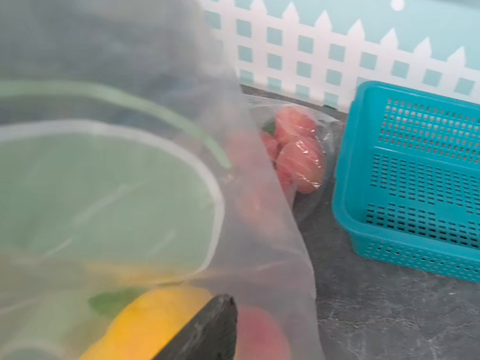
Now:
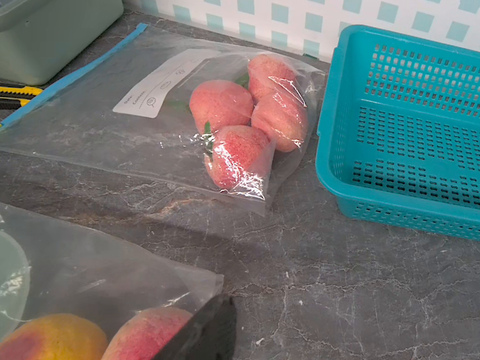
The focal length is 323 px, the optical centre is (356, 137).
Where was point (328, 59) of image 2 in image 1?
[345, 110]
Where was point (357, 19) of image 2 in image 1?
[372, 75]
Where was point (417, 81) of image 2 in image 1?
[427, 131]
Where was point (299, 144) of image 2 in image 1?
[318, 186]
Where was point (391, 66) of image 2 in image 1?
[403, 117]
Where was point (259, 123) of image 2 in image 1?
[283, 167]
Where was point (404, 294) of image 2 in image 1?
[412, 334]
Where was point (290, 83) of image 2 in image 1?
[312, 132]
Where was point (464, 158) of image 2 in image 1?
[472, 204]
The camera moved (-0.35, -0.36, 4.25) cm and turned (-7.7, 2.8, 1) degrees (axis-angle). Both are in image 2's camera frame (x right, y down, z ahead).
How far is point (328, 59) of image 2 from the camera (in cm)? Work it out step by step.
Same point in image 1: (345, 110)
Lens distortion: small, but non-square pixels can throw off triangulation
Depth ≈ 62.2 cm
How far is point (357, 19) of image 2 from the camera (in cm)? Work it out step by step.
Same point in image 1: (372, 75)
Lens distortion: small, but non-square pixels can throw off triangulation
Depth ≈ 55.9 cm
